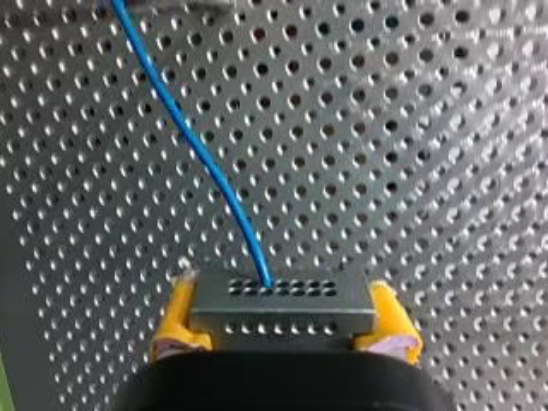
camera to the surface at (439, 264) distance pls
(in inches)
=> I'd estimate 13.9 inches.
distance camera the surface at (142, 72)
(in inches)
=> I'd say 13.5 inches.
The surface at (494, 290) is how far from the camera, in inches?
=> 13.9 inches or so.
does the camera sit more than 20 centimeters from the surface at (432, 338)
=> yep
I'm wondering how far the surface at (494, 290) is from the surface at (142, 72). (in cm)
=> Close to 27.8 centimeters.
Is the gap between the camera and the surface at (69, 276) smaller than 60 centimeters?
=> yep
